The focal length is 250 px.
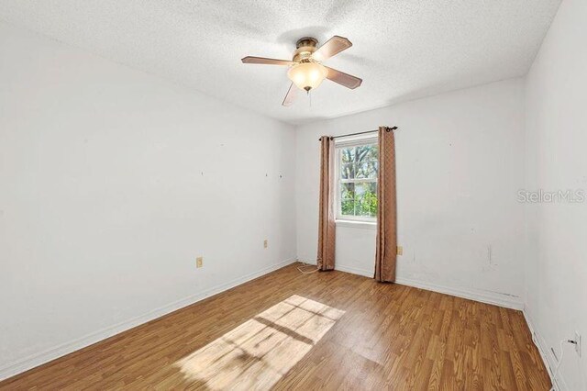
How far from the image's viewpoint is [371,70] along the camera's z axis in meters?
2.42

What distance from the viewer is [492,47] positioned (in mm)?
2041

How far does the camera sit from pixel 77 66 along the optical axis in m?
2.03

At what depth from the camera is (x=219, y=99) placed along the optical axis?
10.3ft

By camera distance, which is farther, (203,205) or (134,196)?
(203,205)

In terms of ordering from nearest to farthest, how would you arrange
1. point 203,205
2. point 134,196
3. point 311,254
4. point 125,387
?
point 125,387
point 134,196
point 203,205
point 311,254

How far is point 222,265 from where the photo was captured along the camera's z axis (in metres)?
3.19

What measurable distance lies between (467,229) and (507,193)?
1.80 feet

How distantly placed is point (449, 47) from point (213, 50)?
6.44ft

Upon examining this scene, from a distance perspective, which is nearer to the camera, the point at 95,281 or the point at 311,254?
the point at 95,281

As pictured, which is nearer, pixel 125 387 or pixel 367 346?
pixel 125 387

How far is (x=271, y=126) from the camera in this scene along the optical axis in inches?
155

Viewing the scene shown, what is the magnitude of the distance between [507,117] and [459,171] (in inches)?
27.2

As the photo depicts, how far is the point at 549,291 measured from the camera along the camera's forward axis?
181 centimetres

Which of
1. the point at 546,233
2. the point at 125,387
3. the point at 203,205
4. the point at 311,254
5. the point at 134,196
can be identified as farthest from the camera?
the point at 311,254

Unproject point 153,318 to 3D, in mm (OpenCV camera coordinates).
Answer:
(-1401, 1236, 2480)

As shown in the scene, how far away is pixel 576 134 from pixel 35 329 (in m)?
3.73

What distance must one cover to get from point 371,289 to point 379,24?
9.30 feet

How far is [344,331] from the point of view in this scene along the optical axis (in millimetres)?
2240

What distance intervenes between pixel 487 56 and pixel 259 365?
125 inches

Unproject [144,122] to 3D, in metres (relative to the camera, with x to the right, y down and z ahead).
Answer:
(-1.47, -0.72, 2.45)

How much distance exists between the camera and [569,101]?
1.46m

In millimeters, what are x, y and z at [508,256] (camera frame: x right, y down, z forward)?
(2314, 656, 2664)
